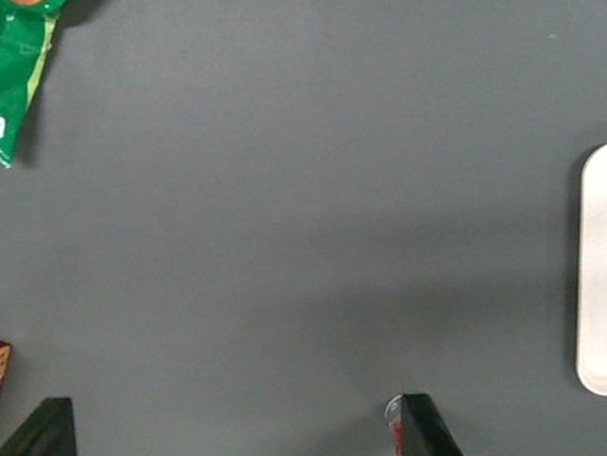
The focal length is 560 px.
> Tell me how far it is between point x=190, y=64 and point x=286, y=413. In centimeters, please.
38.2 cm
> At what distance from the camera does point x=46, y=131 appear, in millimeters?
545 mm
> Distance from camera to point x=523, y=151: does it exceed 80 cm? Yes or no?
no
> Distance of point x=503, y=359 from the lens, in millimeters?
607 mm
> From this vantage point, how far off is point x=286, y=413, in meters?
0.619 m
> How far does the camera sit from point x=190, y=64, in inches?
21.0 in
